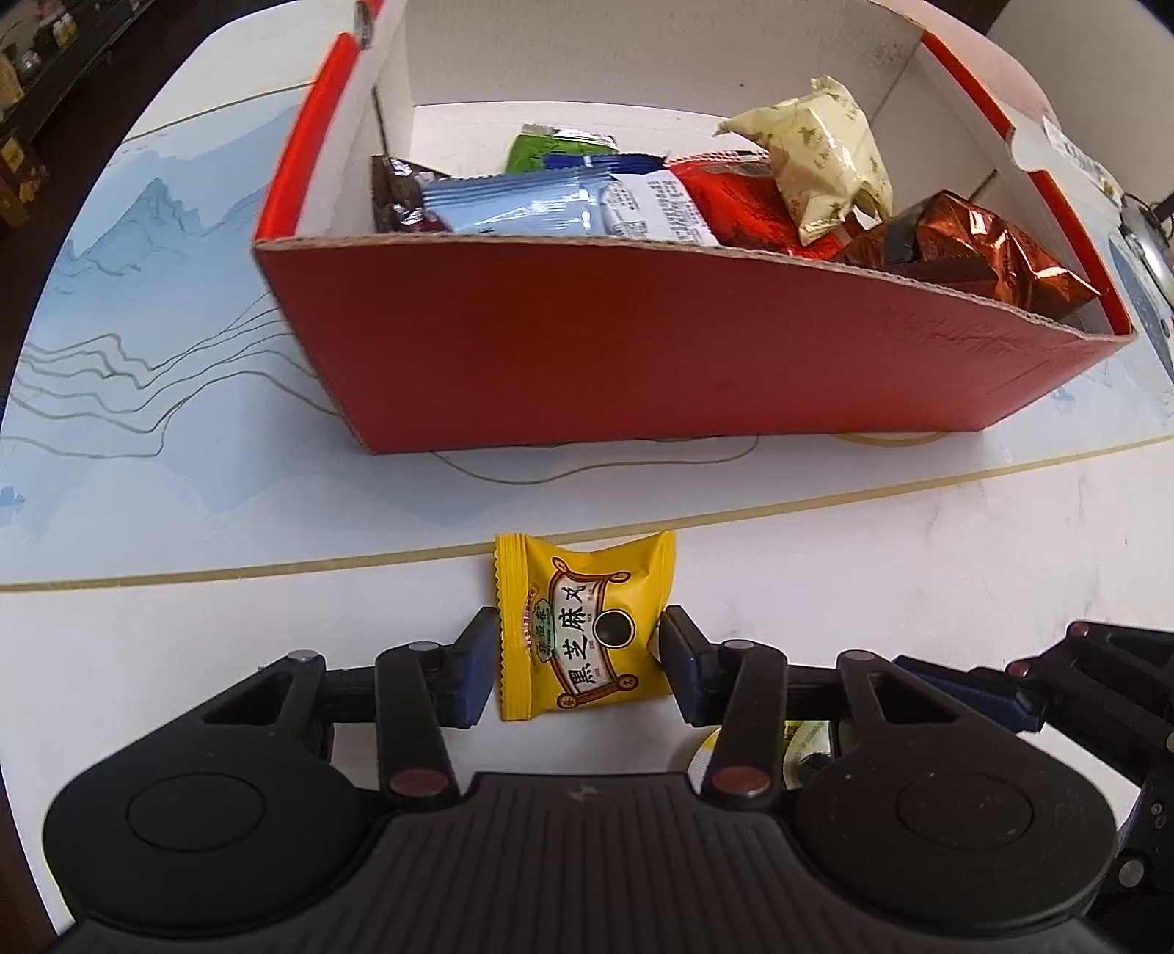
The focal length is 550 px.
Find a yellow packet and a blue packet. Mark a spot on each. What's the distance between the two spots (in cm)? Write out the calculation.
Yellow packet: at (580, 617), depth ≈ 14.3 cm
Blue packet: at (552, 200), depth ≈ 15.2 cm
Difference in the image plane ≈ 12.3 cm
Depth difference = 15.2 - 14.3 = 0.9 cm
Straight-line distance = sqrt(difference in the image plane^2 + depth difference^2) = sqrt(12.3^2 + 0.9^2) = 12.3 cm
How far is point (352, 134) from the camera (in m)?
0.114
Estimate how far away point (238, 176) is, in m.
0.208
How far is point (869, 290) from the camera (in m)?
0.098
